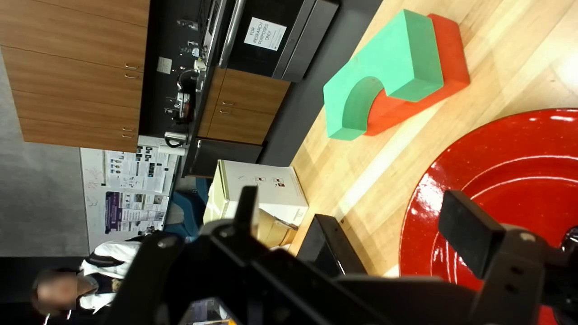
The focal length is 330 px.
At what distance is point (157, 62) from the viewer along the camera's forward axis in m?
3.118

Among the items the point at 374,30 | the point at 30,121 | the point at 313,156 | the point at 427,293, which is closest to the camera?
the point at 427,293

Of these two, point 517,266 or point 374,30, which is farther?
point 374,30

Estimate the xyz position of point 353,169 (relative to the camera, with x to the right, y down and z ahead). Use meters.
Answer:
(0.094, 0.010, 0.485)

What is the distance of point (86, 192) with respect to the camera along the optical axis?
4.588m

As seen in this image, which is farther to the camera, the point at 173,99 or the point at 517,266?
the point at 173,99

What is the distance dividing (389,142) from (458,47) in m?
0.134

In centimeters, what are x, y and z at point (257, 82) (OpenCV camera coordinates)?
(-29.7, -74.5, 308.6)

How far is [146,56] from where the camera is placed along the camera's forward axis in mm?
3046

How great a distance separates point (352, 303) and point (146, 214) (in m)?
5.603

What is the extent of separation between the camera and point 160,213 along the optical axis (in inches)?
204.32

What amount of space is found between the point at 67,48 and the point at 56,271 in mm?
1717

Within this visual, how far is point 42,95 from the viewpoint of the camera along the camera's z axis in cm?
289.2

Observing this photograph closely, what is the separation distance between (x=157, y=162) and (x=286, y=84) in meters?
2.247

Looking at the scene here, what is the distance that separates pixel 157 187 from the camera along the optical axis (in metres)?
4.755

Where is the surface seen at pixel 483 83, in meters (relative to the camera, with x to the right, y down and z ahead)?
(0.181, -0.074, 0.310)

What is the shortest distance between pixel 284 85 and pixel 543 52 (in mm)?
3001

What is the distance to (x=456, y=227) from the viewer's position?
5.69 inches

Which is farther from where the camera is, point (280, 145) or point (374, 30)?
point (280, 145)

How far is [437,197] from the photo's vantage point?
31.9cm

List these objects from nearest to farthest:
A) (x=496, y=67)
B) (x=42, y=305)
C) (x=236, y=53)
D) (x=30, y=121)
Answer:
1. (x=496, y=67)
2. (x=42, y=305)
3. (x=236, y=53)
4. (x=30, y=121)

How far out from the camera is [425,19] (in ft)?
1.047

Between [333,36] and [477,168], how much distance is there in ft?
8.429
